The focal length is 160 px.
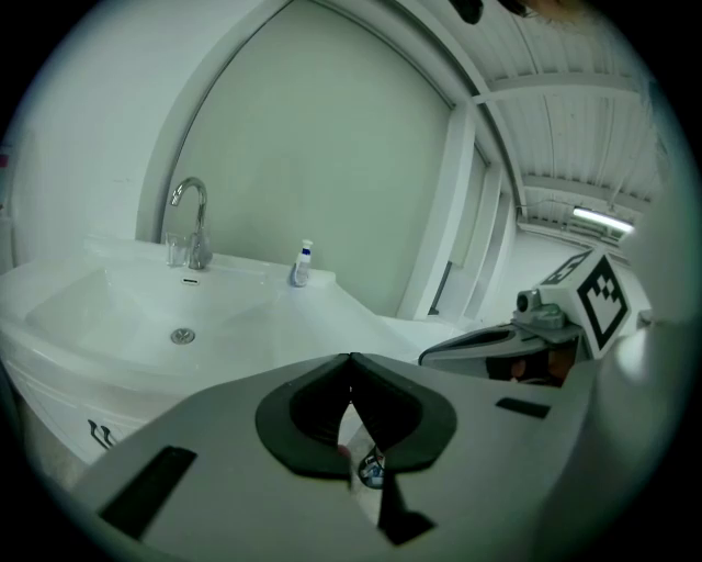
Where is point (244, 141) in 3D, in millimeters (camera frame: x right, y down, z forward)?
(-409, -534, 465)

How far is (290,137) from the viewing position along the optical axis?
1.791 feet

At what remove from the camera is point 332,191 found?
0.722 metres

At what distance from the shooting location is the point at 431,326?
3.744 feet

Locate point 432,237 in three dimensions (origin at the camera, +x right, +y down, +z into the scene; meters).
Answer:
(0.609, -0.296, 1.110)

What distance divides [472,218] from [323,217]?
1.720 m

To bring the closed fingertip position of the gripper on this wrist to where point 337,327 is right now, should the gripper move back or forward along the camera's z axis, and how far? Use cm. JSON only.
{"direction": "forward", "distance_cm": 23.8}

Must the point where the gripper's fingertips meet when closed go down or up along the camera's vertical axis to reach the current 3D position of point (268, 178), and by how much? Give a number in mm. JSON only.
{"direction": "up", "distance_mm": 456}

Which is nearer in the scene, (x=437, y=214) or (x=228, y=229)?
(x=228, y=229)

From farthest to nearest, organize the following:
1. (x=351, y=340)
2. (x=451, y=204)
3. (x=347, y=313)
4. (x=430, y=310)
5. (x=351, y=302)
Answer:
(x=430, y=310) → (x=451, y=204) → (x=351, y=302) → (x=347, y=313) → (x=351, y=340)

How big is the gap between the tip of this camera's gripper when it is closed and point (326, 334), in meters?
0.218

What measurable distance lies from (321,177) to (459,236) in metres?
1.461

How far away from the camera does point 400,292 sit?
1.214m

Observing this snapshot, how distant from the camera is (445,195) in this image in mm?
1037

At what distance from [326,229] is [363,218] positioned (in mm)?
223

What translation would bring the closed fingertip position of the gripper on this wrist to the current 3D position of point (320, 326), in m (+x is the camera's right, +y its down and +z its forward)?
(-0.068, 0.049, 0.226)

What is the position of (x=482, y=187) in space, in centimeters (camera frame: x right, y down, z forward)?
(157.4, -108.0, 149.5)

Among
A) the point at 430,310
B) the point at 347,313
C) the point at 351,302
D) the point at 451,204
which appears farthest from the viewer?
the point at 430,310

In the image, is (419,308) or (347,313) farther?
(419,308)

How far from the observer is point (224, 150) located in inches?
17.44

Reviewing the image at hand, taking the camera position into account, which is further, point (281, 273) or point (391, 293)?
point (391, 293)

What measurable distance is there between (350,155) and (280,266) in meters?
0.629

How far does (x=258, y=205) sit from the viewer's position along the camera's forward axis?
0.584 metres

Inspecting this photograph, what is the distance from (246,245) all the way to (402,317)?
1.142 meters

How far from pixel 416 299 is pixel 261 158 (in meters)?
1.238

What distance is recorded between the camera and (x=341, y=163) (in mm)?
693

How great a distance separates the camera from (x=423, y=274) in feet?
3.749
